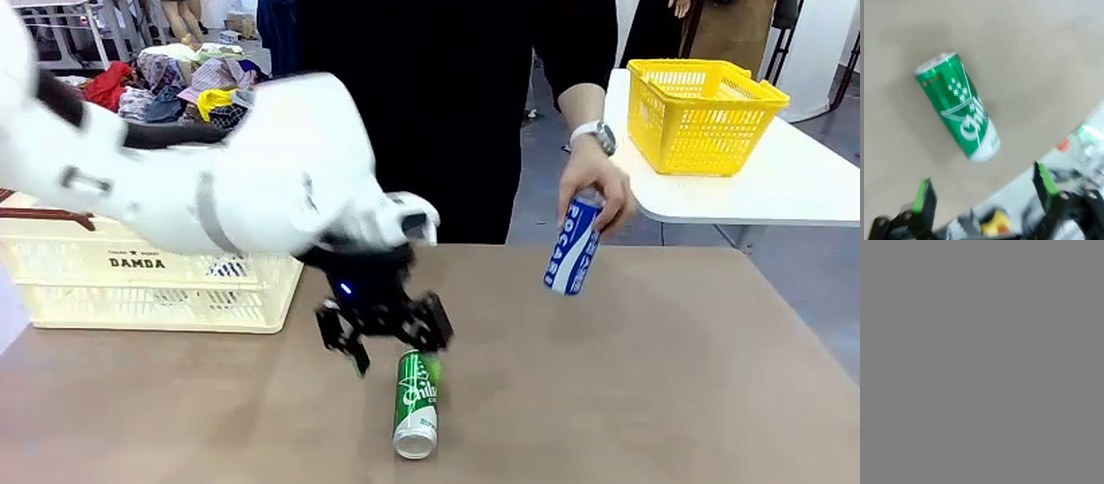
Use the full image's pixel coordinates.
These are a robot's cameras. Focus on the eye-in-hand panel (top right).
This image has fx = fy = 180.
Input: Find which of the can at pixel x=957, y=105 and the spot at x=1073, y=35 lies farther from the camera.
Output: The spot at x=1073, y=35
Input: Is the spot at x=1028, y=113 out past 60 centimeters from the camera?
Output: Nope
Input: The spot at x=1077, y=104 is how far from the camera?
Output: Roughly 34.3 centimeters
